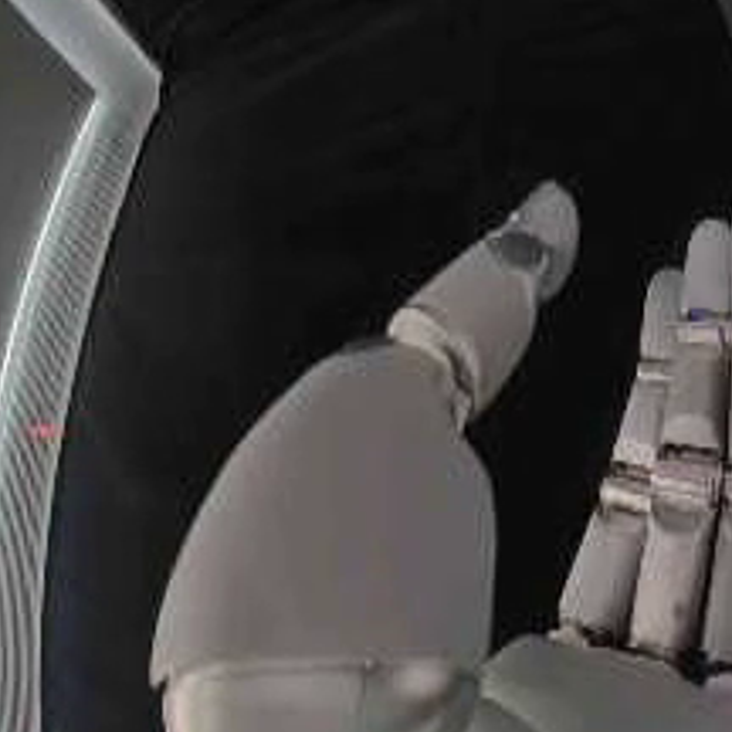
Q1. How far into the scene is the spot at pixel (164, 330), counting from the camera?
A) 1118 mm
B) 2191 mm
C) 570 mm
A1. A

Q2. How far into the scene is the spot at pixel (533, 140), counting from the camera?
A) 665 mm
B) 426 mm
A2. A

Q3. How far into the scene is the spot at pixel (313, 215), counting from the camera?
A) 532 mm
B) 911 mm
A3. B

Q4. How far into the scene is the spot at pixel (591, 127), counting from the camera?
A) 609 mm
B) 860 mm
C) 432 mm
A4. A

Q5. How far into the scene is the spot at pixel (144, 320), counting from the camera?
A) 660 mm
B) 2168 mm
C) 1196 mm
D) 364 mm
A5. C

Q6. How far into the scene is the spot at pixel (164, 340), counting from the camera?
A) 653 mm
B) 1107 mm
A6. B

